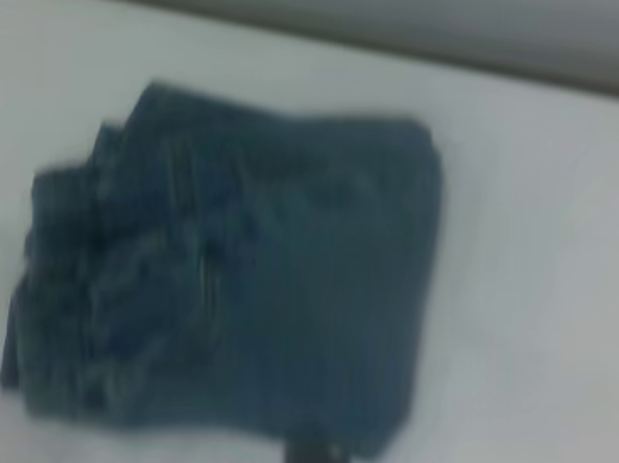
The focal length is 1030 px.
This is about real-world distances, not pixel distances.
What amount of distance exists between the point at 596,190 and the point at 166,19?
316 mm

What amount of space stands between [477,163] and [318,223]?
107mm

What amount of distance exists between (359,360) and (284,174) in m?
0.130

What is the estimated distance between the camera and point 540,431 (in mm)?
578

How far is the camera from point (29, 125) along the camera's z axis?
71.8cm

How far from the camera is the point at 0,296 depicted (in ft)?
2.204

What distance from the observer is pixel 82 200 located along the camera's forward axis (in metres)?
0.651

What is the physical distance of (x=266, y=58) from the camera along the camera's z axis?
0.701 meters

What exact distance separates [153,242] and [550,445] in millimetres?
255

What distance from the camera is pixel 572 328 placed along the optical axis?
0.596 m

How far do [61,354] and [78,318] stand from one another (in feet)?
0.077

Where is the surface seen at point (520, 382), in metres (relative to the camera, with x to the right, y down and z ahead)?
(0.117, 0.085, 0.590)

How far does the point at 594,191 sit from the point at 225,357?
0.778ft

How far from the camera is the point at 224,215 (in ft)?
2.054

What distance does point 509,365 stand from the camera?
0.594 m

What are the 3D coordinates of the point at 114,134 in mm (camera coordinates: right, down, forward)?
(-131, -66, 684)

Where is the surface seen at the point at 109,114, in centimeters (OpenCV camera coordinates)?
(-13.9, -8.2, 70.9)

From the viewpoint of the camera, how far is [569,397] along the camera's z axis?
1.910 feet
